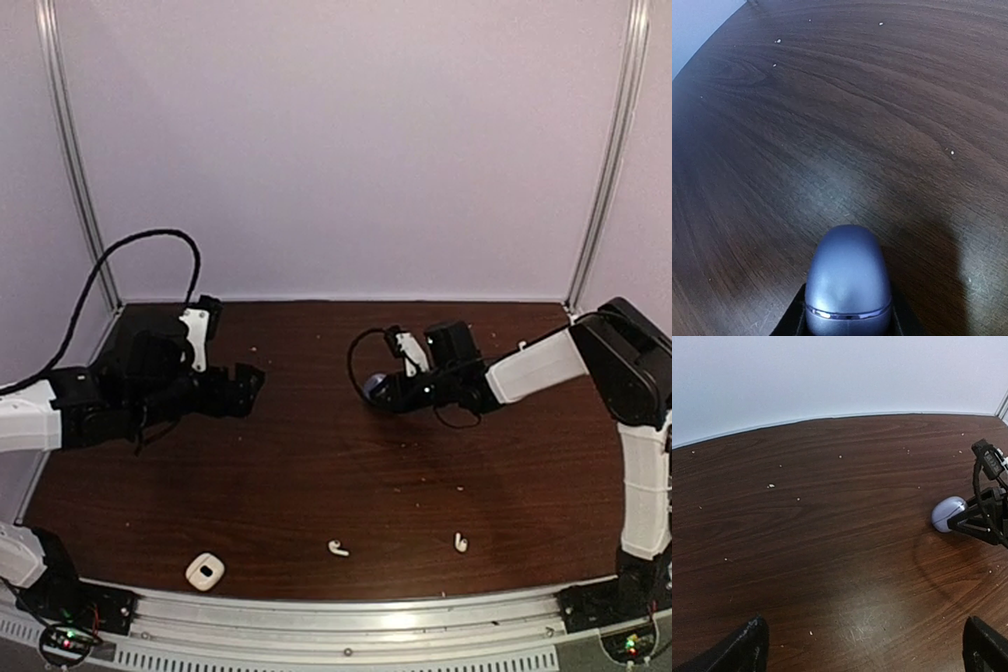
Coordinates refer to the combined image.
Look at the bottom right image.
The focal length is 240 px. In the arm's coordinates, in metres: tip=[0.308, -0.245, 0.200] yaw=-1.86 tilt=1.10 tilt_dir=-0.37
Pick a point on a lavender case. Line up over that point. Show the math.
Lavender case: at (948, 513)
Where the gripper would land: (839, 654)
Gap right in the image ≈ 0.153 m
Gap up in the image ≈ 0.195 m
Image right, in the arm's axes = (cos(yaw), sin(yaw)) = (cos(-1.86), sin(-1.86)) = (-0.285, -0.958)
Image up, in the arm's axes = (-sin(yaw), cos(yaw)) = (0.958, -0.285)
Move = gap right × image right + gap up × image up = 0.153 × (-0.285, -0.958) + 0.195 × (0.958, -0.285) = (0.143, -0.202) m
Goal = tip + move = (0.308, -0.245) + (0.143, -0.202) = (0.451, -0.447) m
Length of the move = √(0.143² + (-0.202)²) = 0.247 m
Lined up before the move (within 0.02 m)? 0.247 ≥ 0.02, so no
